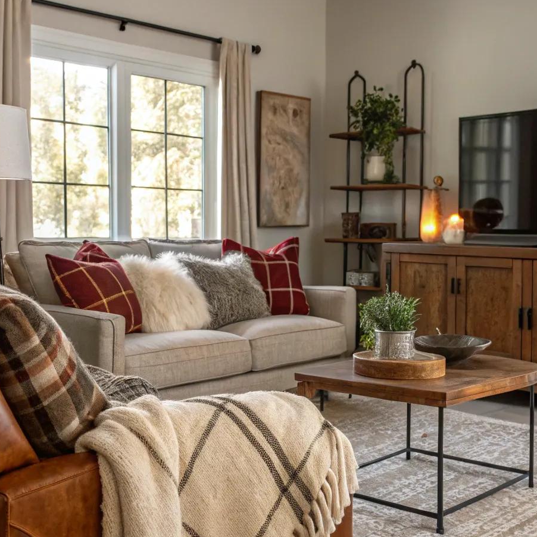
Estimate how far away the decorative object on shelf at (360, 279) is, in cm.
577.0
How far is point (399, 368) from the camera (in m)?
2.641
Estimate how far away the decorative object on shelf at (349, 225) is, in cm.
591.0
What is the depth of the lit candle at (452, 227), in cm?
509.8
